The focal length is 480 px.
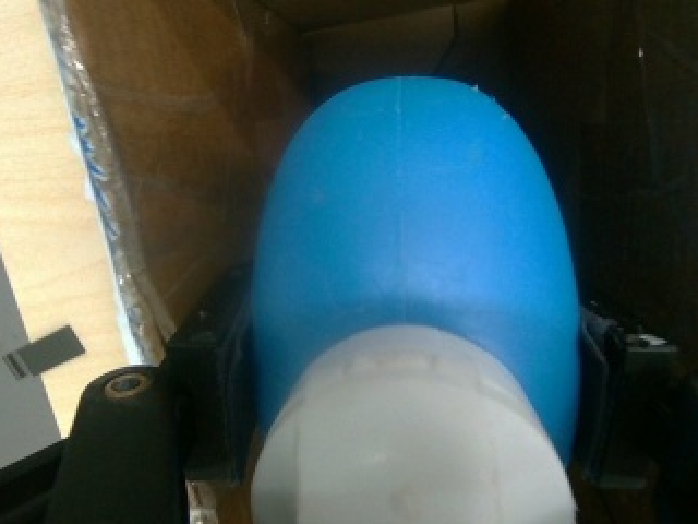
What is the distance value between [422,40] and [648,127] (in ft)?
0.47

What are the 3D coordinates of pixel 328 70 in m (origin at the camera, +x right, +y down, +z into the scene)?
(-0.010, -0.089, 0.220)

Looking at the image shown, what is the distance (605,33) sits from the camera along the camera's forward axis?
11.0 cm

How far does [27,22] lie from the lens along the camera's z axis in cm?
25.1

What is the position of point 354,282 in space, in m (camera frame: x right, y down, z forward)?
(0.001, 0.003, 0.068)

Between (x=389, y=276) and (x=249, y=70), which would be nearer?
(x=389, y=276)

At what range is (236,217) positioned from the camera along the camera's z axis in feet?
0.35

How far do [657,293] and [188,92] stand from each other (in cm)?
9.8

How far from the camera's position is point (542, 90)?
165 mm

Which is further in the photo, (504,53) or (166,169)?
(504,53)

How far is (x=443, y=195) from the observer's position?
0.221 feet

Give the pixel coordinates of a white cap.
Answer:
(413, 431)

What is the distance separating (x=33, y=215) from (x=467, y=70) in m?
0.26

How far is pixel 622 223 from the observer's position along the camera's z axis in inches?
4.22

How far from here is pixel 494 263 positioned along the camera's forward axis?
0.07 metres

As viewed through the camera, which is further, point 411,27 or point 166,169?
point 411,27

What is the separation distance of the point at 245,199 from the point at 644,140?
89 mm

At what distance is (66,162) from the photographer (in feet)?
0.89
